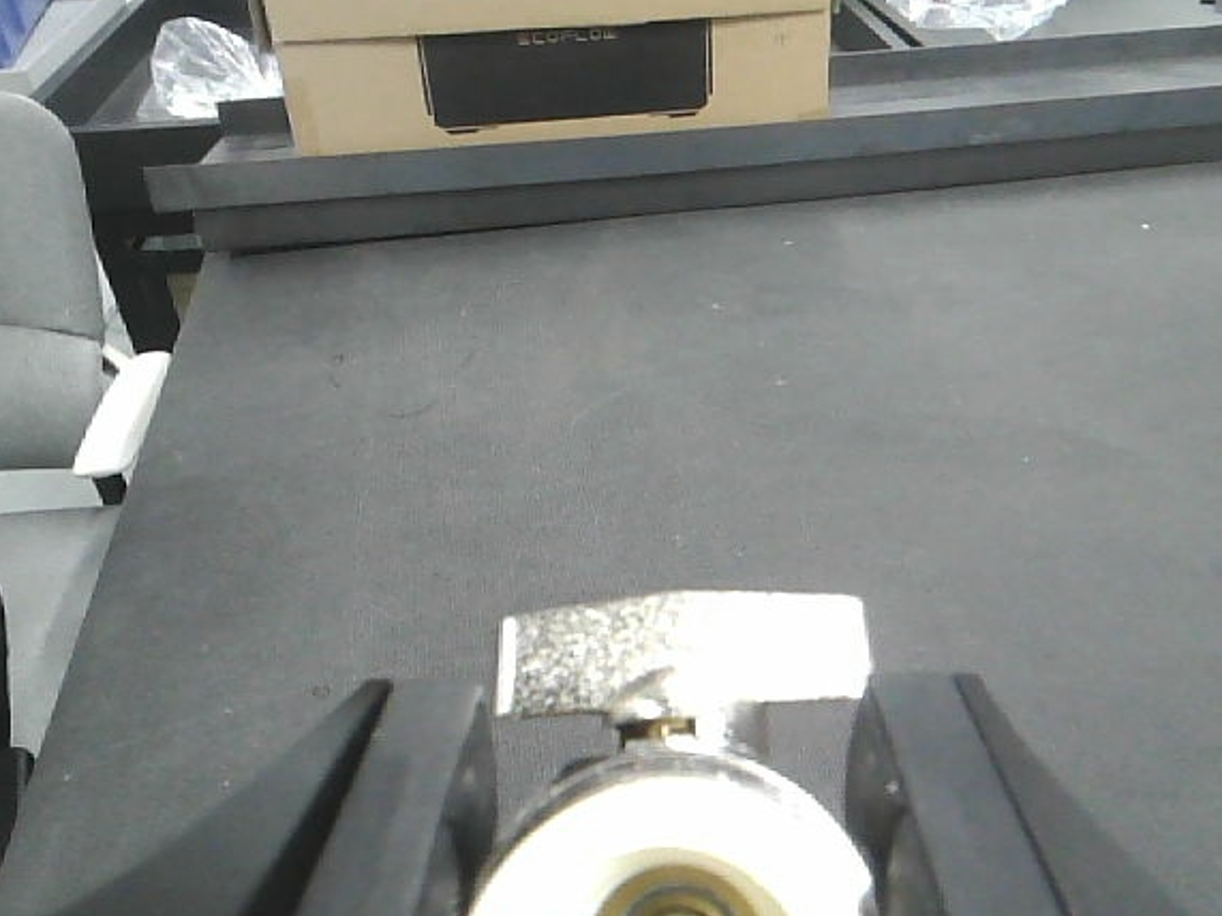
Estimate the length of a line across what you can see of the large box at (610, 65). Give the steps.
Physical span ≈ 46.7 cm
Endpoints: (281, 65), (827, 65)
Span in pixels = 827 − 281 = 546 px
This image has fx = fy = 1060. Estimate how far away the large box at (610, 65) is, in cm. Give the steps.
Depth = focal length × physical span / span in pixels = 1060 × 46.7 / 546 = 90.7 cm
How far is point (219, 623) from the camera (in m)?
0.581
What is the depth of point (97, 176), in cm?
131.5
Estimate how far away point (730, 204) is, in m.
0.994
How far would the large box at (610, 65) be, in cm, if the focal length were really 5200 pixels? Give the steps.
Depth = focal length × physical span / span in pixels = 5200 × 46.7 / 546 = 444.8 cm
